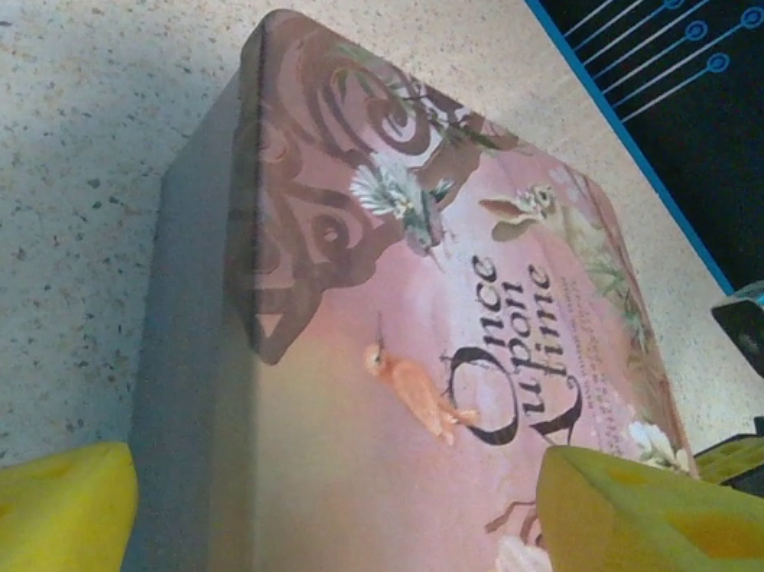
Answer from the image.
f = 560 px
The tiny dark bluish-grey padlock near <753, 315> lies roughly 23.6 centimeters from the fingertips.
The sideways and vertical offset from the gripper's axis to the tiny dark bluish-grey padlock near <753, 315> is 18.1 centimeters to the right and 5.5 centimeters down.
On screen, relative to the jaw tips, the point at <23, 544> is lower.
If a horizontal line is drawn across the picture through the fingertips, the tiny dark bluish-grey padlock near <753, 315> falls above it.
